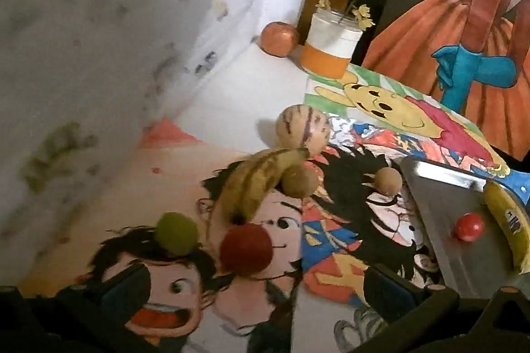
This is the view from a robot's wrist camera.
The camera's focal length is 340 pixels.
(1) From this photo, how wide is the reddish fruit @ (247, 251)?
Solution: About 0.032m.
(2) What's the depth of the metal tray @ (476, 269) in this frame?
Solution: About 0.261m.
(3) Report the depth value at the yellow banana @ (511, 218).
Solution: About 0.297m.
